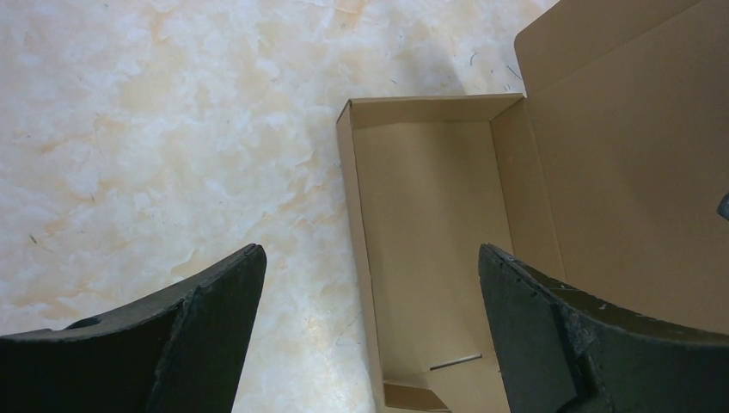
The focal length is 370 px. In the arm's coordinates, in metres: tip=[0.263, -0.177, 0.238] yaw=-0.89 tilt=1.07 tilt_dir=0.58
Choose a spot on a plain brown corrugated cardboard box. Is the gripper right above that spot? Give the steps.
Plain brown corrugated cardboard box: pixel (572, 174)
Going straight down, the gripper lands at: (329, 270)
Offset right in the picture ≈ 0.205 m
Offset up in the picture ≈ 0.081 m
Picture right, in the arm's axes = (cos(yaw), sin(yaw)) = (cos(-0.89), sin(-0.89)) = (0.629, -0.777)
Picture up, in the arm's axes = (-sin(yaw), cos(yaw)) = (0.777, 0.629)
Move = offset right × picture right + offset up × picture up = 0.205 × (0.629, -0.777) + 0.081 × (0.777, 0.629) = (0.192, -0.108) m
Target = tip + move = (0.263, -0.177) + (0.192, -0.108) = (0.455, -0.285) m
Distance to move = √(0.192² + (-0.108)²) = 0.220 m
Lined up (within 0.02 m)? 0.220 ≥ 0.02, so no
